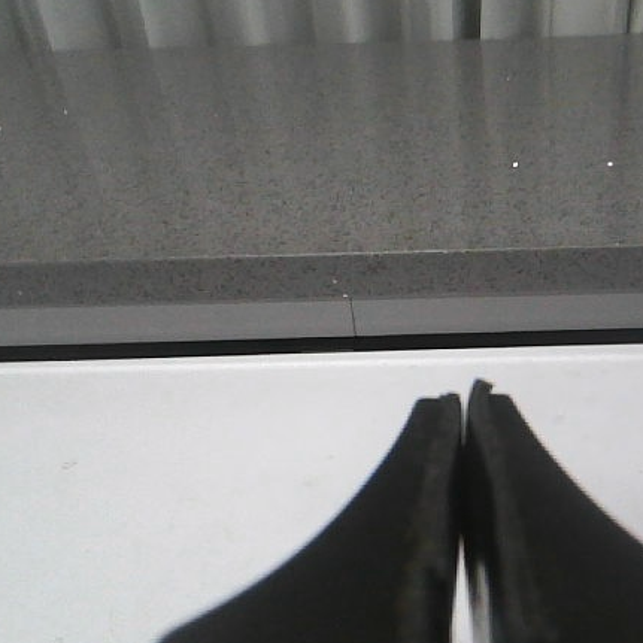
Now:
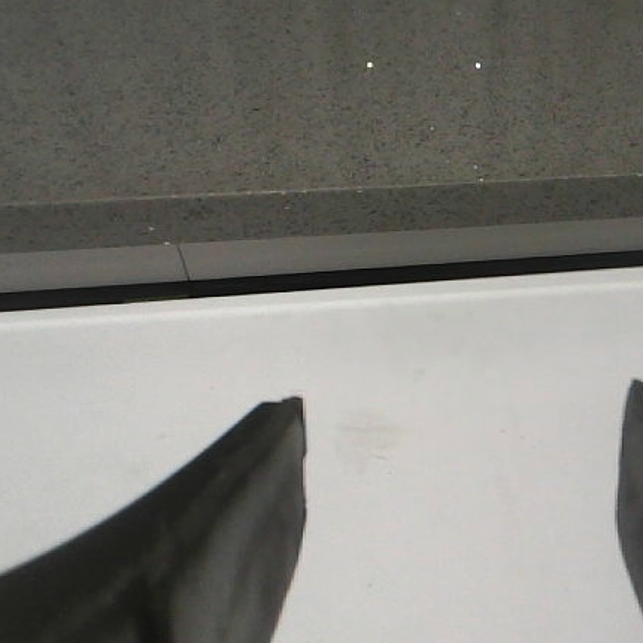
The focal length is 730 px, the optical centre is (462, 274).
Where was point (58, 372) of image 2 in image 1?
[248, 401]
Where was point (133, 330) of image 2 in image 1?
[309, 373]
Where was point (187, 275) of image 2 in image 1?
[354, 330]
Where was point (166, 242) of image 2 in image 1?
[345, 294]
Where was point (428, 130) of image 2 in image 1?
[568, 209]
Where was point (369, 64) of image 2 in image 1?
[514, 164]
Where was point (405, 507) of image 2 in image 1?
hidden
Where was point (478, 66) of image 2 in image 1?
[610, 164]
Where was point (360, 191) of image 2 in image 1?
[510, 252]
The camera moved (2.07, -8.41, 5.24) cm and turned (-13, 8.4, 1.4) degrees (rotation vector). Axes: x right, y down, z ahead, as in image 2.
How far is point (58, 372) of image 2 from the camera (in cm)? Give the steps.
Same point in image 1: (248, 401)
Lens distortion: small
Without the rotation = (248, 401) rotated by (13, -8.4, -1.4) degrees = (131, 243)
Parallax in y = 243 - 372 = -129 px
Pixels from centre = 243 - 274 = -31 px
Depth = (focal length · move down - pixels from centre · move ahead) / parallax = (730 · (-8.41) - (-31) · 5.24) / (-129) = (-6139.3 - (-162.44)) / (-129) = -5976.86 / (-129) = 46.3 cm
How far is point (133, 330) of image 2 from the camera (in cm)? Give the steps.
Same point in image 1: (309, 373)
Lens distortion: small
Without the rotation = (309, 373) rotated by (13, -8.4, -1.4) degrees = (194, 212)
Parallax in y = 212 - 330 = -118 px
Pixels from centre = 212 - 274 = -62 px
Depth = (focal length · move down - pixels from centre · move ahead) / parallax = (730 · (-8.41) - (-62) · 5.24) / (-118) = (-6139.3 - (-324.88)) / (-118) = -5814.42 / (-118) = 49.3 cm
